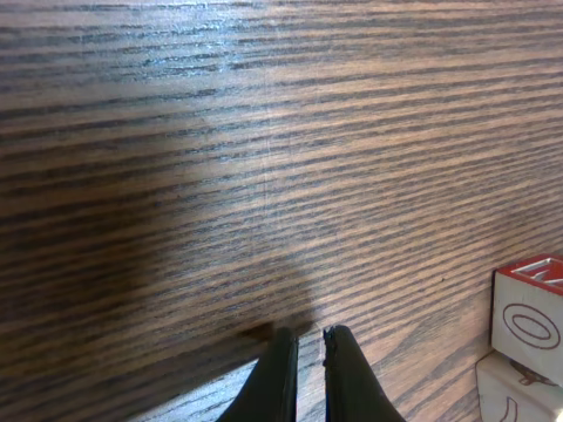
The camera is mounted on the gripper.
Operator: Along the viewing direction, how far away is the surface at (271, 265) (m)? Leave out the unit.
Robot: 0.096
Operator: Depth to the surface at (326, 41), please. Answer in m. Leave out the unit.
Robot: 0.090
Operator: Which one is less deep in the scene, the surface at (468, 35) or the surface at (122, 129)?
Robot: surface at (122, 129)
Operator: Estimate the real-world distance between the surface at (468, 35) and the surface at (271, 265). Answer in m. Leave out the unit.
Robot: 0.086
